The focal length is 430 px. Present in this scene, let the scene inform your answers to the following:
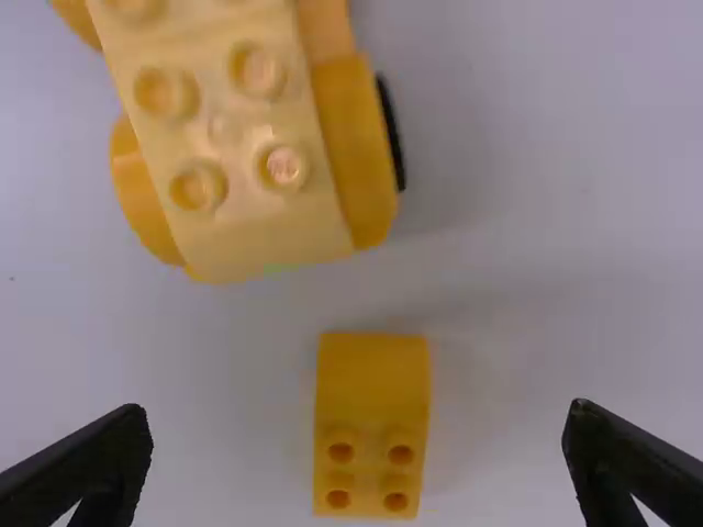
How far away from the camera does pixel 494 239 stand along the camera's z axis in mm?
118

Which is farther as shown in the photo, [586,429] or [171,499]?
[171,499]

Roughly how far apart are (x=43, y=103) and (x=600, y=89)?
14.0 centimetres

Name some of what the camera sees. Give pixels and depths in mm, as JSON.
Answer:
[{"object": "small yellow block", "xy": [374, 423], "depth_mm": 110}]

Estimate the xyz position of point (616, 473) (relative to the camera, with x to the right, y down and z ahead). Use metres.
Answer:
(0.047, 0.037, 0.076)

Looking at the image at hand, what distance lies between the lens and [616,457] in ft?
0.249

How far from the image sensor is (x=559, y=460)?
0.143m

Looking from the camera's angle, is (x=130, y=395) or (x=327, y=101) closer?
(x=327, y=101)

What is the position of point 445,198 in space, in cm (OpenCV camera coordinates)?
(2.5, -1.9, 11.5)

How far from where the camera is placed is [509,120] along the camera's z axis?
0.108m

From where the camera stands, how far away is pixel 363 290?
0.124 m

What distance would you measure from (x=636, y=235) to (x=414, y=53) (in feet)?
0.254

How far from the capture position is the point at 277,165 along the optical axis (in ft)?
0.242

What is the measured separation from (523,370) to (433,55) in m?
0.093

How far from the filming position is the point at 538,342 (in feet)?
0.421

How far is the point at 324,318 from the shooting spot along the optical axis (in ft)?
0.416

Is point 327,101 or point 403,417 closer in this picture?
point 327,101
